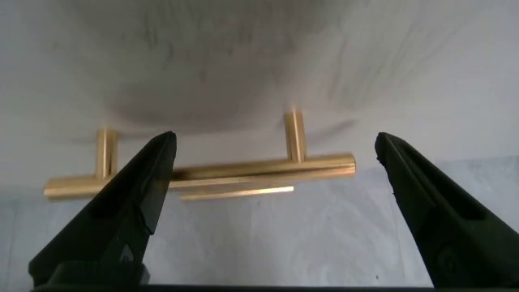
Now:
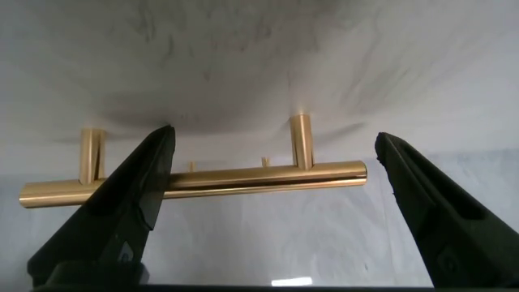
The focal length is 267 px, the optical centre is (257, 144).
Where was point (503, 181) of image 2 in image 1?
[517, 187]
